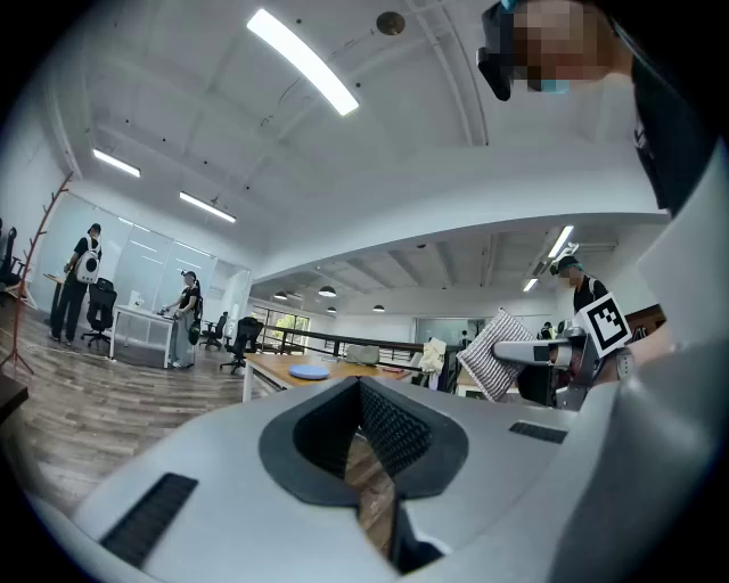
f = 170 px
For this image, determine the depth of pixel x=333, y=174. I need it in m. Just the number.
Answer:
2.82
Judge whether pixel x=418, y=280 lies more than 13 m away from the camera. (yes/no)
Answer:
No
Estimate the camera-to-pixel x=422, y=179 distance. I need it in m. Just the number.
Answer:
1.97
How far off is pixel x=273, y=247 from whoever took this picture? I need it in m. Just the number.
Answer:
3.96
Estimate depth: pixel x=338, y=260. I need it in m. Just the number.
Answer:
2.65
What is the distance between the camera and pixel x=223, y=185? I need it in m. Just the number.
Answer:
2.69
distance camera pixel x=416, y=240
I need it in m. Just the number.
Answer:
1.88
